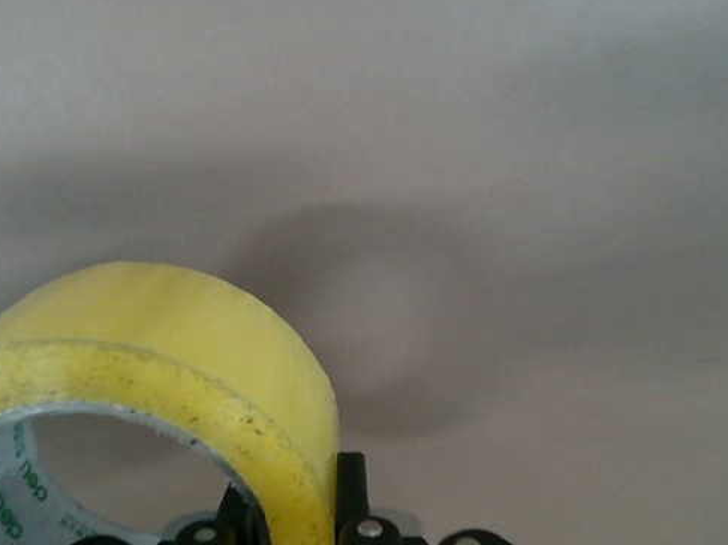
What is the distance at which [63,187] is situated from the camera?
0.244 meters

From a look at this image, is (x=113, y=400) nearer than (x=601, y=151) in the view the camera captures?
Yes

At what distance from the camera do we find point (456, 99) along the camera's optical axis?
0.236 meters

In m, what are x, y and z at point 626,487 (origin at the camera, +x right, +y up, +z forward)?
(0.129, -0.106, 0.289)

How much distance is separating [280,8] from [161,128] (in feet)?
0.226

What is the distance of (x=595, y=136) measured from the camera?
0.241 meters

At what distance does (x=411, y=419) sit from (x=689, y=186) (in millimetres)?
159

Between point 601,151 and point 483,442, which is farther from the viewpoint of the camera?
point 483,442

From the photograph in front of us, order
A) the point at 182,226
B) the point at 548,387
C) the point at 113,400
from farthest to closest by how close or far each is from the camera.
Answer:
1. the point at 548,387
2. the point at 182,226
3. the point at 113,400

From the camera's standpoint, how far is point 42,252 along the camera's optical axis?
252 mm

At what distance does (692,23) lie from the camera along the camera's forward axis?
22.9cm

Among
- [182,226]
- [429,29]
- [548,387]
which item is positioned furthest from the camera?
[548,387]

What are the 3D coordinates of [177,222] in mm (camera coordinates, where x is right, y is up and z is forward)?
(-81, 22, 249)

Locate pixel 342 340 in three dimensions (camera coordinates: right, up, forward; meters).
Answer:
(-0.010, -0.031, 0.266)

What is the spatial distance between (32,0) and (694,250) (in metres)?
0.293

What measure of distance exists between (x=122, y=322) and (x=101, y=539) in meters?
0.042

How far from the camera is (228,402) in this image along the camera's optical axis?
11.5cm

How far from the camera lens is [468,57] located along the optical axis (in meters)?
0.231

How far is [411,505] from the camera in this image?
0.954 ft

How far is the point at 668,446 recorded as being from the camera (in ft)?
0.928

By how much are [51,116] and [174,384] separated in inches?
6.95

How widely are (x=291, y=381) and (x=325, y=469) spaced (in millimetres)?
22

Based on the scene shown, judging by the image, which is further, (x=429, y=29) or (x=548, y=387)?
(x=548, y=387)
